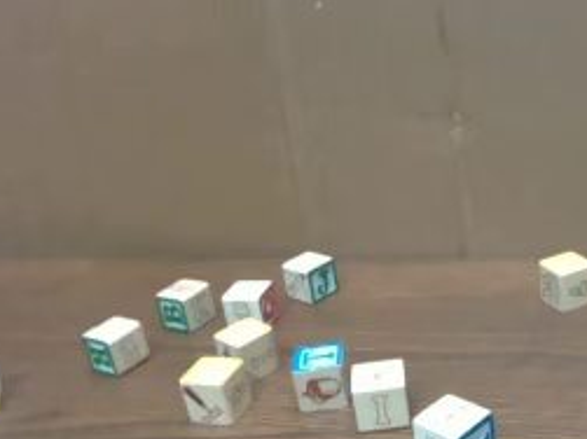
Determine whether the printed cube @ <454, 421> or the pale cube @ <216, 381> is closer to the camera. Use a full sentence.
Looking at the printed cube @ <454, 421> and the pale cube @ <216, 381>, what sits nearer the lens is the printed cube.
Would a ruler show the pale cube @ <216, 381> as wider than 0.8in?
yep
